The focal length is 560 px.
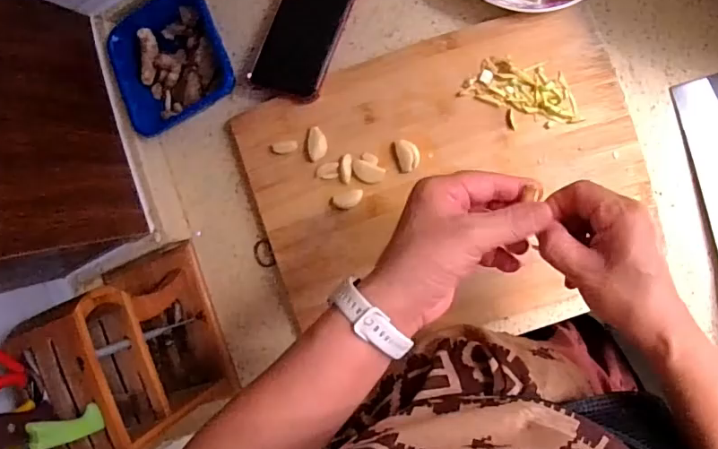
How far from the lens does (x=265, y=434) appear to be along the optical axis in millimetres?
327

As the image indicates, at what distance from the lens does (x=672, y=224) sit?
0.50 metres

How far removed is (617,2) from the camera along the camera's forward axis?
0.50 m

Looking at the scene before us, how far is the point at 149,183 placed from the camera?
0.56 meters

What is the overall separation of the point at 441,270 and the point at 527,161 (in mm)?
219

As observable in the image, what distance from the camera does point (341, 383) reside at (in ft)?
1.11

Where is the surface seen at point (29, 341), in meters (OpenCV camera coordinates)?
(-0.285, 0.090, 0.408)

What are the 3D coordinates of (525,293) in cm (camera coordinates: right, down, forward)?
(16.6, 6.6, 53.2)

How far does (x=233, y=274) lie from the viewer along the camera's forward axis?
596 mm

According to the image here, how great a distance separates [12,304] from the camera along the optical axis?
19.79 inches

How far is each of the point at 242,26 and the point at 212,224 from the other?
0.22 m

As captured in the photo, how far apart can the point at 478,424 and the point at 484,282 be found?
0.23 metres

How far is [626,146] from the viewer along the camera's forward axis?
1.595ft

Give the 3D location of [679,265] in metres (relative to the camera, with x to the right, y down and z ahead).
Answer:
(0.327, 0.032, 0.498)

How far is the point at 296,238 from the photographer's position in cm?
55.6
